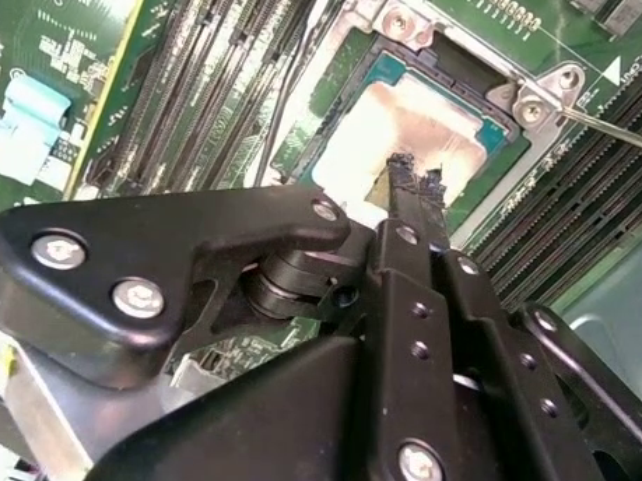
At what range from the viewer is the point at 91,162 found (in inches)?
6.28

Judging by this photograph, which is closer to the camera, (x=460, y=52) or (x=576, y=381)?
(x=576, y=381)

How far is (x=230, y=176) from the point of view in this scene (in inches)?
7.22

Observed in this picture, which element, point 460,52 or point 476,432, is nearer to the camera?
point 476,432

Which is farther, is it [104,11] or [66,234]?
[104,11]

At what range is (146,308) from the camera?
70 mm

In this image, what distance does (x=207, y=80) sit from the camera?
16.4cm

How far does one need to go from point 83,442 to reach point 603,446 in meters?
0.09

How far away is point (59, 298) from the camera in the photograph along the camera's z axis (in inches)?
2.59

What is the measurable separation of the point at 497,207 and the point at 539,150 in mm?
24

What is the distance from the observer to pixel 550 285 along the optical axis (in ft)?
0.65

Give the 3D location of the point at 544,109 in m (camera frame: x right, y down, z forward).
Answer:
(0.065, -0.038, 0.156)

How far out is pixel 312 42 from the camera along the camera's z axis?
156 mm

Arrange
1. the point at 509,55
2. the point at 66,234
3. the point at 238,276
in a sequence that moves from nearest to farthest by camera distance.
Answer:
the point at 66,234, the point at 238,276, the point at 509,55

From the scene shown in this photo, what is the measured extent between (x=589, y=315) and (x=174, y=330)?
171 millimetres

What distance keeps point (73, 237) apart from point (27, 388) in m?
0.02

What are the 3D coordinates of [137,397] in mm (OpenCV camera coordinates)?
(-23, 20, 71)

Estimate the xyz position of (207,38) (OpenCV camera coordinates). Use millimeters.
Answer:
(-32, -57, 157)

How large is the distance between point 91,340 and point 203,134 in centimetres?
11.8

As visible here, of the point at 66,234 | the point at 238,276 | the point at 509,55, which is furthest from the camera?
the point at 509,55

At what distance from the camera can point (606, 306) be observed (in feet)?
0.62

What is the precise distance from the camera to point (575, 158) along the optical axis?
165 mm
